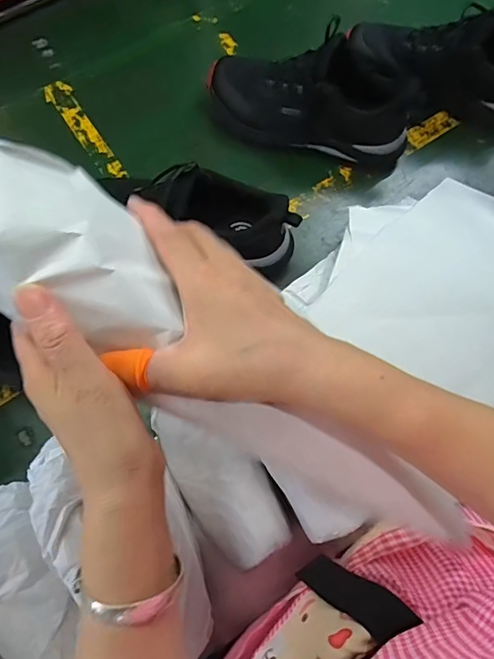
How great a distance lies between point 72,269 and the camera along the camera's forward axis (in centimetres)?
23.6

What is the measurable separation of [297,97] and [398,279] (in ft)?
1.02

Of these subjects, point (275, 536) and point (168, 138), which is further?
point (168, 138)

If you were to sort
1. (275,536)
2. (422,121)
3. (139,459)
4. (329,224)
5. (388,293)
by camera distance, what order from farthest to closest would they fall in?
(422,121) → (329,224) → (388,293) → (275,536) → (139,459)

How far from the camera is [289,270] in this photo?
0.70 meters

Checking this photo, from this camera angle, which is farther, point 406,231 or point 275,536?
point 406,231

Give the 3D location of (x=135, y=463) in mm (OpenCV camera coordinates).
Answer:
(-57, 69, 237)

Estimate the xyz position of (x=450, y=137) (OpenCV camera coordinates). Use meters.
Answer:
(0.345, -0.327, 0.780)

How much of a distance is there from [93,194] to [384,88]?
1.798 feet

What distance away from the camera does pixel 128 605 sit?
232 mm

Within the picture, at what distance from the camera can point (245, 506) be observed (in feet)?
1.52

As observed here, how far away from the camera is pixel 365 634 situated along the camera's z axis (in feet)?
1.05

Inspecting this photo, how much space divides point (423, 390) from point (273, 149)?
594mm

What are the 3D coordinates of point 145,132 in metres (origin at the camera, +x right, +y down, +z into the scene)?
(-0.171, -0.333, 0.774)

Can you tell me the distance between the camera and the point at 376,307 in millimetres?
594

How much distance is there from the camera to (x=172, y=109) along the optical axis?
77.7cm

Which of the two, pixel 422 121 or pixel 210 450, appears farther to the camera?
pixel 422 121

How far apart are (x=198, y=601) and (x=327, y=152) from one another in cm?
62.9

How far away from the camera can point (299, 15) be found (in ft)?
2.86

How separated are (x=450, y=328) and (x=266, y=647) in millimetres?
434

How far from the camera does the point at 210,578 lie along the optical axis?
572mm

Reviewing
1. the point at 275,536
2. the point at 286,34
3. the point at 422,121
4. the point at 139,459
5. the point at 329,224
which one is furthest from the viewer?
the point at 286,34

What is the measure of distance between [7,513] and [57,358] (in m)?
0.32
